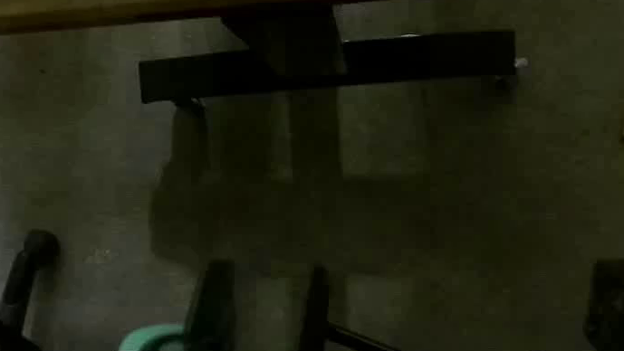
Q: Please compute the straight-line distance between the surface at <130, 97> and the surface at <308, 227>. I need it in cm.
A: About 42.2cm.
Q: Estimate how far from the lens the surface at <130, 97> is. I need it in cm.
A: The camera is 126.6cm from the surface at <130, 97>.
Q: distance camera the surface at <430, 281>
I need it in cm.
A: The depth is 119.1cm.
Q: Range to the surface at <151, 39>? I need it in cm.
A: That's 126.5cm.
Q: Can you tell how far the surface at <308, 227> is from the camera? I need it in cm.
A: Somewhere near 121.8cm.
